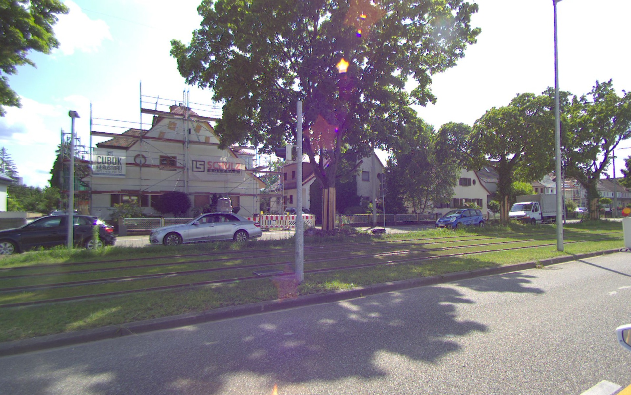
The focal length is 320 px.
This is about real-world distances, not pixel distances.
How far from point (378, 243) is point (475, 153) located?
17.0 m

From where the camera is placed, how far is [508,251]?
10.6 m

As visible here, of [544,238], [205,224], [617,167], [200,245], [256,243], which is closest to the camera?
[200,245]

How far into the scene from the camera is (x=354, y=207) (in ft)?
103

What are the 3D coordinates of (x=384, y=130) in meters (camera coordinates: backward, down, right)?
(-16.62, -3.40, 3.40)

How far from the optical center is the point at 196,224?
13.8 metres

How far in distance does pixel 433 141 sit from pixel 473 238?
46.2ft

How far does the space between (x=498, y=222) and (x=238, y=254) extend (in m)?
21.2

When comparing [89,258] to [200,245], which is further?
[200,245]

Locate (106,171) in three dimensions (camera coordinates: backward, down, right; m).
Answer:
(-22.95, -1.89, -14.99)

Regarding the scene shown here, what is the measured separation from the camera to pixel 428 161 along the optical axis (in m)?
31.5

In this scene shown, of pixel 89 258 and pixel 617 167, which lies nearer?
pixel 89 258

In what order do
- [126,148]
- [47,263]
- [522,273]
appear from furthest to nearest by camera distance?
[126,148], [47,263], [522,273]

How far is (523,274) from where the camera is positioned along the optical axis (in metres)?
7.32

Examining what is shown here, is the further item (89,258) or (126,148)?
(126,148)

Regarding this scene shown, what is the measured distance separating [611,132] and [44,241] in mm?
50406

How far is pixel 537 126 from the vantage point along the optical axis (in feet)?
72.1

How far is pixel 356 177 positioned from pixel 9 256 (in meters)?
29.4

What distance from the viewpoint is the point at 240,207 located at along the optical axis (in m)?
28.8

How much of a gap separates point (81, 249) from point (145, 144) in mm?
16807

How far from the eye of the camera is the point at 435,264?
813 centimetres

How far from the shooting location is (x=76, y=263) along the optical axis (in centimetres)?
887

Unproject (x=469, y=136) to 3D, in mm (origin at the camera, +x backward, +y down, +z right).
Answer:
(-23967, -4529, 11193)
